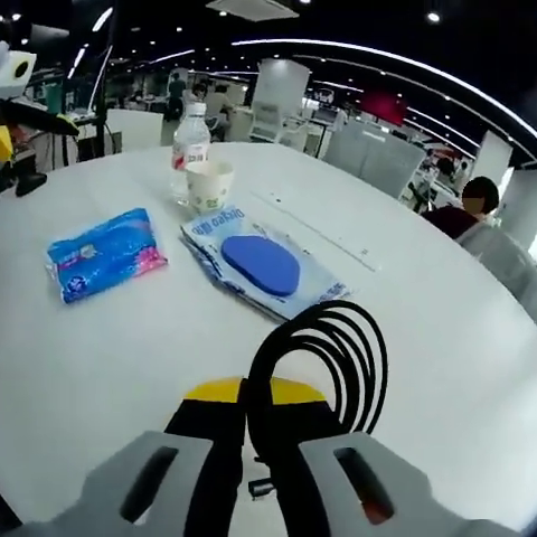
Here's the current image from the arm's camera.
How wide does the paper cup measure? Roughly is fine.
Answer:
Roughly 63mm.
